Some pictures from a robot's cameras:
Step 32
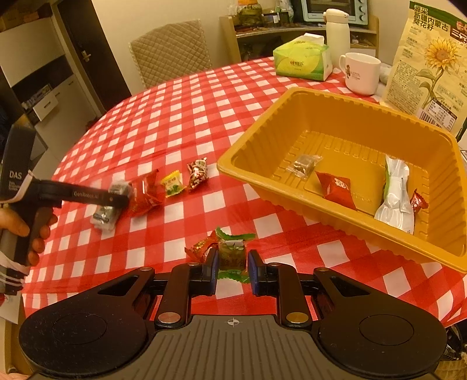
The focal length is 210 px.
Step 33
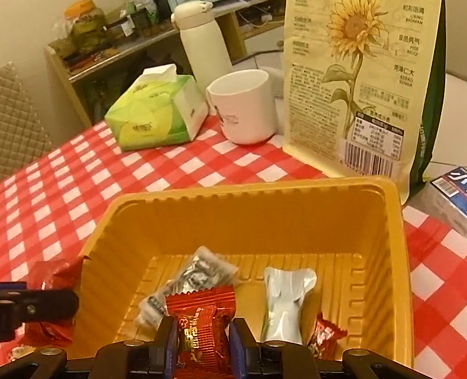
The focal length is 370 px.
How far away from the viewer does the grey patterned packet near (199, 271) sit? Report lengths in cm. 32.9 cm
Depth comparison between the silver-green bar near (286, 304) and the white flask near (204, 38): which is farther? The white flask
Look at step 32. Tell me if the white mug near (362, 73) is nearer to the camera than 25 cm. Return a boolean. False
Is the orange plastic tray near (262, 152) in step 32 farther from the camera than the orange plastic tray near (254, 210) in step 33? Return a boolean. False
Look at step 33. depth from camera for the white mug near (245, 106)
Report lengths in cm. 48.9 cm
